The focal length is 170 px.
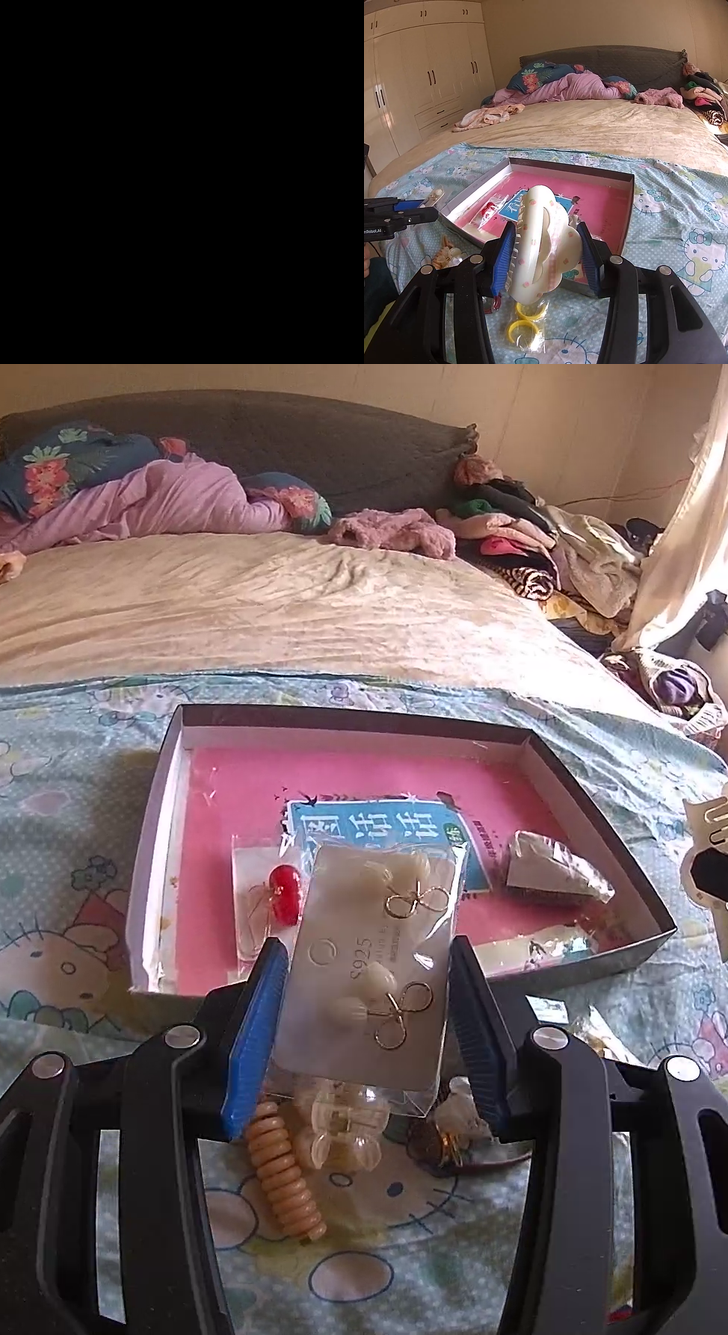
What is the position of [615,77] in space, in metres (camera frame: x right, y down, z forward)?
(0.618, -0.933, 1.236)

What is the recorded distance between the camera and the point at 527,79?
1.276 metres

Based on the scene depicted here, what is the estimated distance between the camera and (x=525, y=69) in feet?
4.242

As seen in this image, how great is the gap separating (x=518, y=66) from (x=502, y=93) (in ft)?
4.375

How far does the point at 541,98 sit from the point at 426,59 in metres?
1.775

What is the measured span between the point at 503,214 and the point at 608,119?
26.98 inches

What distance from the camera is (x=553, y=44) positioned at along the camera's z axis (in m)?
1.785

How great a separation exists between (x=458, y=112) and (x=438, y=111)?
35.7 centimetres

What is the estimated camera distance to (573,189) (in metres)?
0.340

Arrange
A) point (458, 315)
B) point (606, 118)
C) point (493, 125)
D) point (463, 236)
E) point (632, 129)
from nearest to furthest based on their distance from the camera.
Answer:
point (458, 315)
point (463, 236)
point (632, 129)
point (606, 118)
point (493, 125)

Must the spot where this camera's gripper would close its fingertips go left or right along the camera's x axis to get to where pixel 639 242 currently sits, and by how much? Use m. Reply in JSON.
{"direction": "right", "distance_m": 0.135}

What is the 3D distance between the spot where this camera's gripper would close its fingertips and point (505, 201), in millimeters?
208

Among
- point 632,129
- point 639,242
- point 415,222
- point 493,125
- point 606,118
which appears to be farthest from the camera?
point 493,125

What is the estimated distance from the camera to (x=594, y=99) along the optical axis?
1.311 meters

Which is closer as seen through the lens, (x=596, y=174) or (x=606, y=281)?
(x=606, y=281)

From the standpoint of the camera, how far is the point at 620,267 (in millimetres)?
68

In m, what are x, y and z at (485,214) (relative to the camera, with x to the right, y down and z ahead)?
(-0.106, 0.057, 0.282)

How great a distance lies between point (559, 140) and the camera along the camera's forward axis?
58.5cm

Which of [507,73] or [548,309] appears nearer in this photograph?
[548,309]

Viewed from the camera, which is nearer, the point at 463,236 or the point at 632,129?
the point at 463,236

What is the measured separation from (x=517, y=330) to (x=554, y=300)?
60 mm

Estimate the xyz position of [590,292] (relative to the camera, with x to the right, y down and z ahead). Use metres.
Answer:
(0.050, 0.123, 0.158)

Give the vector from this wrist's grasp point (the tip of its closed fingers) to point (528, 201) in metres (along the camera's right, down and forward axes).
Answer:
(-0.012, -0.026, -0.023)

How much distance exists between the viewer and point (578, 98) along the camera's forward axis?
134.1 centimetres

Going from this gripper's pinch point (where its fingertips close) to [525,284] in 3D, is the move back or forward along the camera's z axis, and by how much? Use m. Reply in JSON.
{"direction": "back", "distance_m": 0.038}

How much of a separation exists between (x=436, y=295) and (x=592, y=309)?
0.176 metres

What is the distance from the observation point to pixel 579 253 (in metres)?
0.099
